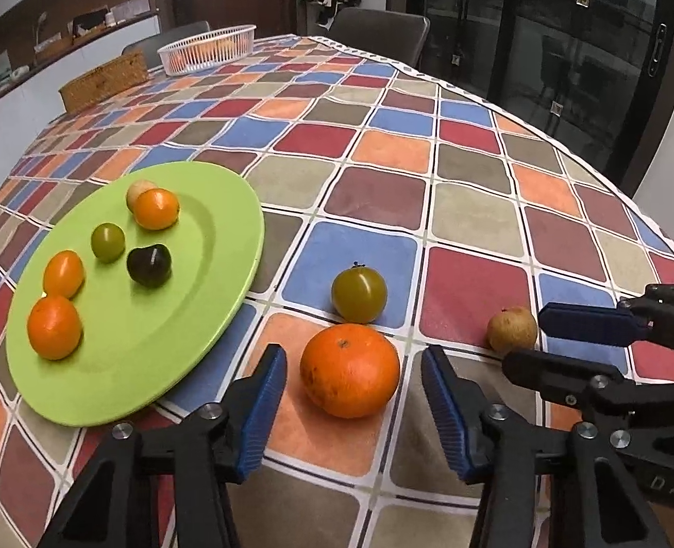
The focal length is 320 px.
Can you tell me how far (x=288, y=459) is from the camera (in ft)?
0.388

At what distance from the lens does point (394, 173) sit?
251mm

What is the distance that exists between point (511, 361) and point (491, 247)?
10.0 centimetres

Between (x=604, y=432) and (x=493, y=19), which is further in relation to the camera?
(x=493, y=19)

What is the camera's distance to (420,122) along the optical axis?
0.323 meters

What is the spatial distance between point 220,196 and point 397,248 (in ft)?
0.415

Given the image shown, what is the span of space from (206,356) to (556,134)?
1412mm

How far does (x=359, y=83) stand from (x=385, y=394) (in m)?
0.459

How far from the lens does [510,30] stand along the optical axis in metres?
0.880

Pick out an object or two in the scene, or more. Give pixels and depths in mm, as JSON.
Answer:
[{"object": "round lime-green plate", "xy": [119, 369], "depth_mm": 131}, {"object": "checkered bench", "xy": [466, 281], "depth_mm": 178}, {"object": "large loose orange", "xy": [350, 369], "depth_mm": 114}]

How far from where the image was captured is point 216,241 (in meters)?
0.187

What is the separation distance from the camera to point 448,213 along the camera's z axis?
21.7 cm

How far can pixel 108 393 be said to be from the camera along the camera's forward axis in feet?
0.386

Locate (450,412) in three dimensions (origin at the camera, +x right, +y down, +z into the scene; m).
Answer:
(0.032, 0.040, 0.080)

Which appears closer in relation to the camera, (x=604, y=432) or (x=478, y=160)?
(x=604, y=432)

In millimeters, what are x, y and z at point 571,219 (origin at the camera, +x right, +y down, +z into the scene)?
(203, -48, 218)

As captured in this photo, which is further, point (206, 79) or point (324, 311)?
point (206, 79)

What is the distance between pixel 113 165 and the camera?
295 millimetres
